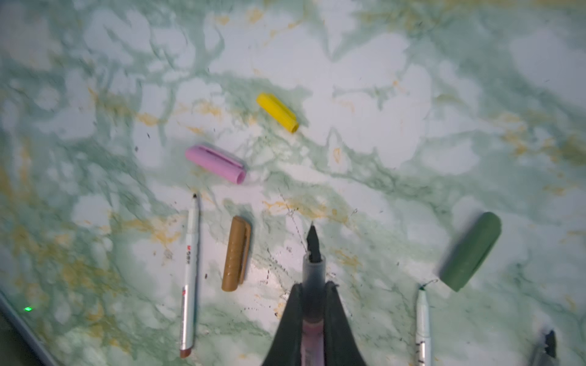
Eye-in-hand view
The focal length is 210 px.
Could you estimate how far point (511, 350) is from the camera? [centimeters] about 14.5 cm
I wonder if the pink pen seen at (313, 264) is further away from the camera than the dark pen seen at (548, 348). no
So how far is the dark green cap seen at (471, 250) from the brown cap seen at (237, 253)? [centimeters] about 17.6 cm
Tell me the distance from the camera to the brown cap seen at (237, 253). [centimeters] about 17.1 cm
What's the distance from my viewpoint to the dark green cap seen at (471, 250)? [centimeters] about 14.4 cm
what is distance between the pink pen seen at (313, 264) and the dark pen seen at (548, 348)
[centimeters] about 18.3 cm
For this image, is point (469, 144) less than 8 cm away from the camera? no
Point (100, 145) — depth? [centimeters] about 21.2 cm
